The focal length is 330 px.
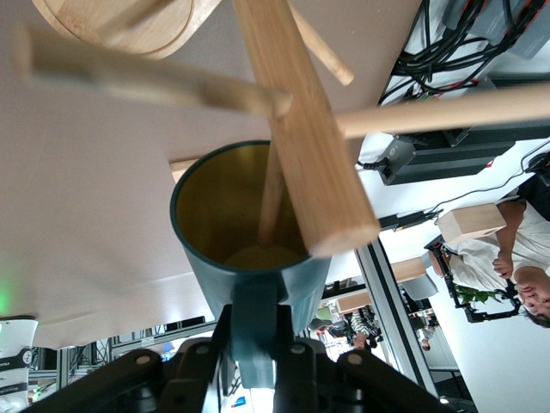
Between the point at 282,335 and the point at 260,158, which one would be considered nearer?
the point at 282,335

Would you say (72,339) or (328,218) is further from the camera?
(72,339)

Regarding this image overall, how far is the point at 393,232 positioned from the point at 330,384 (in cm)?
118.4

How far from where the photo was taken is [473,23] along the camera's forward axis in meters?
0.381

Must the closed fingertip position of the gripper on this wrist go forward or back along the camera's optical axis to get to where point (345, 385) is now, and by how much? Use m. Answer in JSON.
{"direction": "back", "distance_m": 0.058}

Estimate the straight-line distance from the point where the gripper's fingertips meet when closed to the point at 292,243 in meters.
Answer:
0.073

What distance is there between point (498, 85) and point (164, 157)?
537mm

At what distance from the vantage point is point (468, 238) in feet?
3.903

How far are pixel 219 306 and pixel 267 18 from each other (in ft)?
0.530

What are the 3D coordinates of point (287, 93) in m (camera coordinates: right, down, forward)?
(0.005, -0.057, 0.162)

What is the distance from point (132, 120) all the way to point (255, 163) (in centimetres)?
30.9

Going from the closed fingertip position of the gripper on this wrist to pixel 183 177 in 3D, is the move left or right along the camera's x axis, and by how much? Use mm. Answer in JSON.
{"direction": "left", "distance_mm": 35}

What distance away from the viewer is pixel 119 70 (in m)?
0.078

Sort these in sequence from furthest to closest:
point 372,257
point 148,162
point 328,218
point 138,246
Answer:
1. point 138,246
2. point 372,257
3. point 148,162
4. point 328,218

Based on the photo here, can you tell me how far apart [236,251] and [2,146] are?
0.374 m

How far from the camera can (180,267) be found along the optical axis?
971 millimetres

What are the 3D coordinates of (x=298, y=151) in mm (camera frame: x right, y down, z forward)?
(7, -20, 112)

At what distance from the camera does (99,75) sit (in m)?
0.076

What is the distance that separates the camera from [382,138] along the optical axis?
0.629 m

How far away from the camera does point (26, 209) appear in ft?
1.752

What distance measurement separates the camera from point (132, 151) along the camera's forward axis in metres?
0.476

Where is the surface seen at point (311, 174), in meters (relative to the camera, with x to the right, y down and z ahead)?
(0.011, -0.011, 0.107)

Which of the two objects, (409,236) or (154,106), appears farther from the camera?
(409,236)

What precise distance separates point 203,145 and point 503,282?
67.63 inches

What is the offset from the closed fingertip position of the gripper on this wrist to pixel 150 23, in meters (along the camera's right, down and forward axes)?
(-0.108, -0.236, 0.144)

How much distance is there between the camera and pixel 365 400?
10.2 cm

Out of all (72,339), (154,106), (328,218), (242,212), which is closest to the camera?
(328,218)
